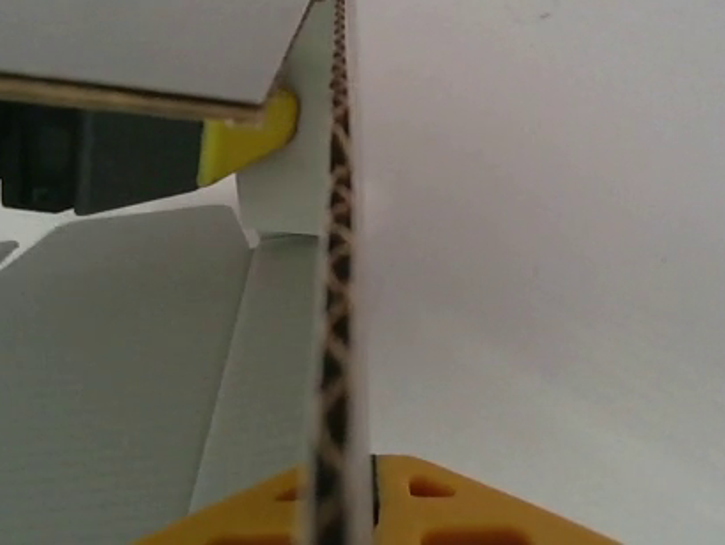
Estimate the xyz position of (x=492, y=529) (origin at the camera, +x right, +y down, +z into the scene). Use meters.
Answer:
(0.014, 0.027, 0.073)

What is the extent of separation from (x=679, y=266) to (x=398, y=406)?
0.108 m

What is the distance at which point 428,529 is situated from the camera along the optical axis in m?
0.073

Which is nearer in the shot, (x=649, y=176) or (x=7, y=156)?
(x=7, y=156)

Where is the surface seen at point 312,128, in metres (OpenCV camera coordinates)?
(-0.015, -0.043, 0.203)

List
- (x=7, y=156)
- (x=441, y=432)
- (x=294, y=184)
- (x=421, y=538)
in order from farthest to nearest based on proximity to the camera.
(x=441, y=432), (x=294, y=184), (x=7, y=156), (x=421, y=538)

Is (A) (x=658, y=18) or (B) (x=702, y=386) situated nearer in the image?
(B) (x=702, y=386)

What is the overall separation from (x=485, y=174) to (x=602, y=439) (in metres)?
0.106

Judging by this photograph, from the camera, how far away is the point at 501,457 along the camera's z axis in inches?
9.20

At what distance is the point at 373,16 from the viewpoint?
0.312 metres

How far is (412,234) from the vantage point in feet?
0.890

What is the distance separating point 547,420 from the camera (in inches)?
9.13

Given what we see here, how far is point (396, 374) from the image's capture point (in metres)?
0.256

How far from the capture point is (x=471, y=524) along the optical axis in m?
0.074

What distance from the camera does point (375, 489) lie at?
8.0 cm

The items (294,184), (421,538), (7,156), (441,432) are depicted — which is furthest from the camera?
(441,432)

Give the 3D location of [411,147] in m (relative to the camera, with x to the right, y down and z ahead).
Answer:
(0.020, -0.052, 0.284)

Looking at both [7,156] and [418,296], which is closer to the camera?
[7,156]

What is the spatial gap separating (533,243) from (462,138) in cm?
5.4

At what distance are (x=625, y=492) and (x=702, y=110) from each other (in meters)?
0.136

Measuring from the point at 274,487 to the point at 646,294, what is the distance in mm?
183

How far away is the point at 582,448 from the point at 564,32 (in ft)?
0.531

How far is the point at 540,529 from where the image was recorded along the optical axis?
0.072 metres
